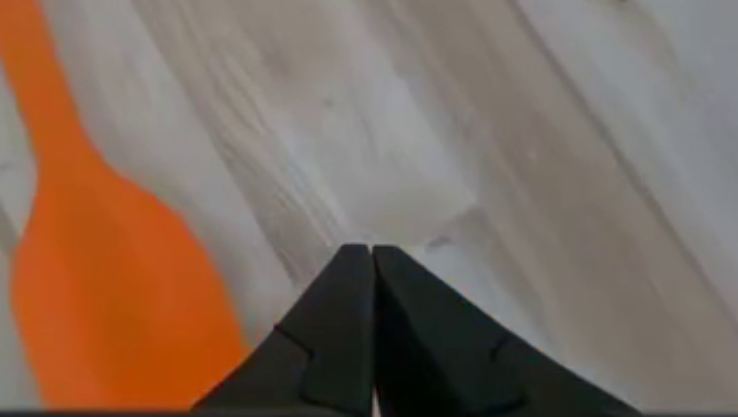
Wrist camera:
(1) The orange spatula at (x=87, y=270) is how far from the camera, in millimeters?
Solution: Somewhere near 131 millimeters.
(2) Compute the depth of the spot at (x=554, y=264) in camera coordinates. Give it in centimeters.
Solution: 15.3 centimeters, roughly.
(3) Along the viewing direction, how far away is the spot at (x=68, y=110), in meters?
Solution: The spot at (x=68, y=110) sits about 0.139 meters away.
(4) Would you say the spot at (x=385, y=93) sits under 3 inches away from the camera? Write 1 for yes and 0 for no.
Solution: 0
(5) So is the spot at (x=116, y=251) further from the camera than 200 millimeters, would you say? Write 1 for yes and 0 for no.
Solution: 0
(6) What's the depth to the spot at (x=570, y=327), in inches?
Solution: About 6.0 inches.
